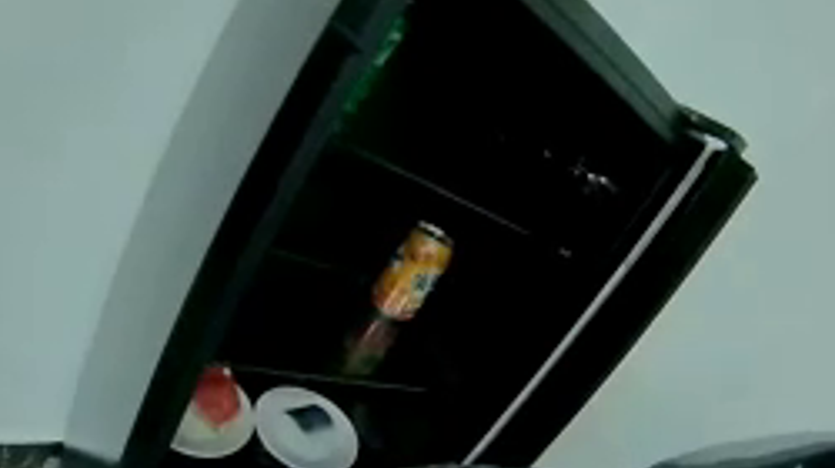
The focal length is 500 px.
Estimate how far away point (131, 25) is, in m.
0.432
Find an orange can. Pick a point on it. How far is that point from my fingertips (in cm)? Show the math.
Where the fingertips would meet: at (481, 459), depth ≈ 11.0 cm
Orange can: at (425, 249), depth ≈ 55.6 cm
Forward = object depth - fingertip depth = 55.6 - 11.0 = 44.6 cm
Right of the fingertips ≈ -3.1 cm
Down from the fingertips ≈ -3.0 cm
Distance = sqrt(forward^2 + right^2 + down^2) = sqrt(44.6^2 + (-3.1)^2 + (-3.0)^2) = 44.8 cm
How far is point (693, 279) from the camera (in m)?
0.730
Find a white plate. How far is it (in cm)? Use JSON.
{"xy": [322, 449], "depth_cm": 58.3}
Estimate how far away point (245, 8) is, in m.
0.449
